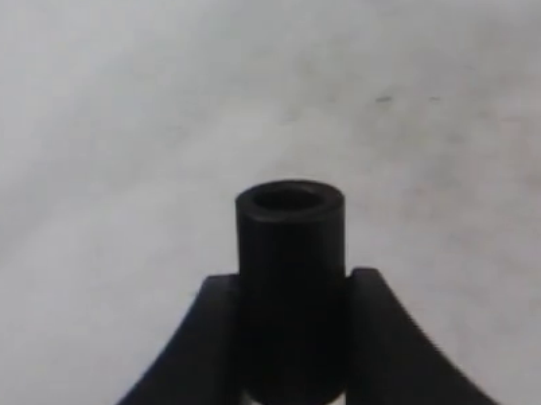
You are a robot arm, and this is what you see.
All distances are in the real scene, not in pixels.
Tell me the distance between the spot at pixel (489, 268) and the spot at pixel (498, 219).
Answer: 2.3 cm
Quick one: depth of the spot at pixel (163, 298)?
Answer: 37.4 cm
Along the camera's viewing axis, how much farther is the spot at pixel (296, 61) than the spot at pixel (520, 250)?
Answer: 10.7 cm
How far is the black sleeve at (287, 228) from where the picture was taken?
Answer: 10.4 cm
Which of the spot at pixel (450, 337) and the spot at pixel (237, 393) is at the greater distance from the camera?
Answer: the spot at pixel (450, 337)
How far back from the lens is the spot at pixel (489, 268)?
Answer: 30.2 cm
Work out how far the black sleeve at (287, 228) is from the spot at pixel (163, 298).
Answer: 28.0 cm
